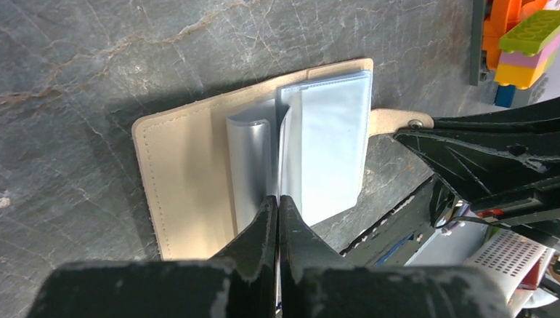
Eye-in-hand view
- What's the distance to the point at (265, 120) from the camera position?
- 0.137 m.
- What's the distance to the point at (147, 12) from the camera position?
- 0.114 m.
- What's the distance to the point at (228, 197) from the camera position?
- 0.163 m.
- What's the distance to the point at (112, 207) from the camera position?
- 0.130 m.
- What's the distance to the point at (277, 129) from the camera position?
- 0.157 m.
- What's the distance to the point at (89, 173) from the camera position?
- 0.120 m.
